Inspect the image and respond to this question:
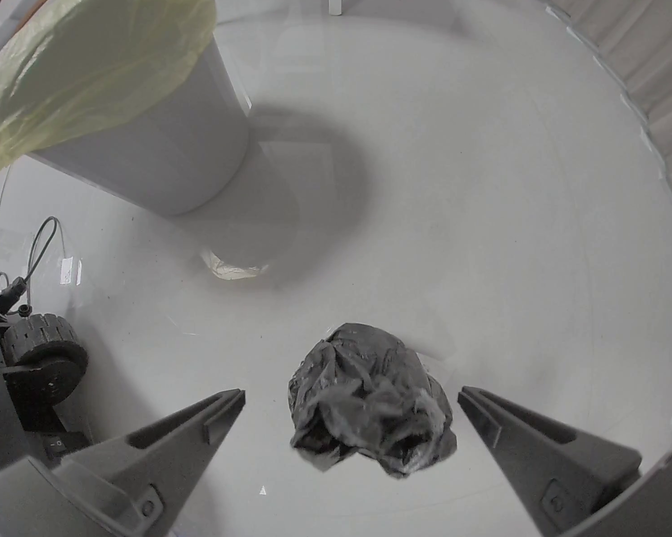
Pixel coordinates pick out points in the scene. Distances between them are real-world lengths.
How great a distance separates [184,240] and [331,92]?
265mm

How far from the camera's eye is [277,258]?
23.3cm

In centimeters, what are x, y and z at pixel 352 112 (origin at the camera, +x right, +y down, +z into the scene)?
(1.9, -19.7, 26.3)

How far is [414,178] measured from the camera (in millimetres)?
242

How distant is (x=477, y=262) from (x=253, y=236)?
23.9cm

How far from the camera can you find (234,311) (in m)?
0.23

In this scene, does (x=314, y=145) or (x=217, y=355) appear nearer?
(x=217, y=355)

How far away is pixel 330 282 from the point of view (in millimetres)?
226

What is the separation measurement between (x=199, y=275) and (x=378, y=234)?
0.20m

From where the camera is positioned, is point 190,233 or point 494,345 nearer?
point 494,345

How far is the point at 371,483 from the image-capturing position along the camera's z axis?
18.8 cm

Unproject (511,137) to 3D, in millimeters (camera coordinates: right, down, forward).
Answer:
(244, -187, 252)

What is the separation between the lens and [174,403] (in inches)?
8.31

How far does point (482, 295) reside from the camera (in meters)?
0.22

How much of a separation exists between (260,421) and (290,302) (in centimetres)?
12.9

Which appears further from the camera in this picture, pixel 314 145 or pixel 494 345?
pixel 314 145

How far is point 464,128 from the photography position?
0.25 m

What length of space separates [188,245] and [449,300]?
0.945ft

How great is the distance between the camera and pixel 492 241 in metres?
0.23

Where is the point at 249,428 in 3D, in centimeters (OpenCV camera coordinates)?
(-9.2, 16.5, 20.5)

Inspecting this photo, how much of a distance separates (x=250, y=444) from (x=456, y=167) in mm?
386
